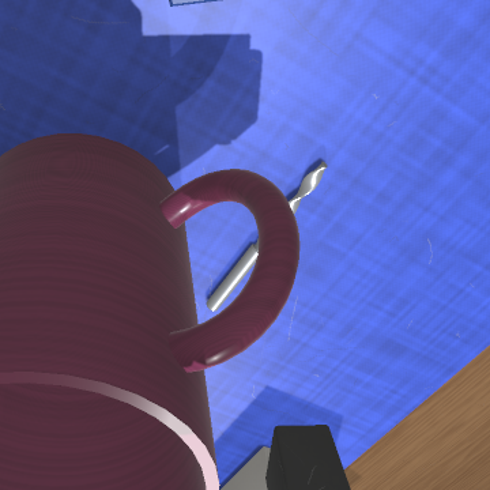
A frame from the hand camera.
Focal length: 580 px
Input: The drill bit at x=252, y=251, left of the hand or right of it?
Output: right
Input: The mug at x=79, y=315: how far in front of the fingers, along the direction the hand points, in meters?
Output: 0.027 m
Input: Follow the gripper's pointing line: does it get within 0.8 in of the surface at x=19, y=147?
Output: no
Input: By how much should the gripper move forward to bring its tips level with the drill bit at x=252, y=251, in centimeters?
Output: 11.6 cm
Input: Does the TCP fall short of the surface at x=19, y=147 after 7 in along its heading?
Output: no
